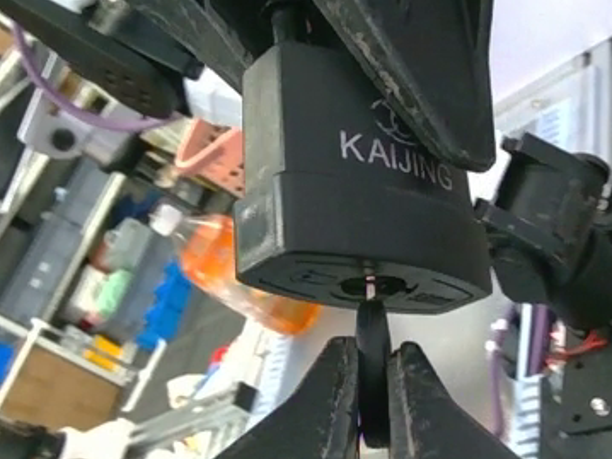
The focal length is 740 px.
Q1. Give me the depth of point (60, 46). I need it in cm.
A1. 47.6cm

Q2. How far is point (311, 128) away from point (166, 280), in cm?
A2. 380.1cm

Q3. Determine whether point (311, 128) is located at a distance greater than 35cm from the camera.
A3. no

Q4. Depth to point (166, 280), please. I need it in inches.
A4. 152.3in

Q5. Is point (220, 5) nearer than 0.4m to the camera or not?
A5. yes

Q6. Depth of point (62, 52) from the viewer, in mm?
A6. 481mm

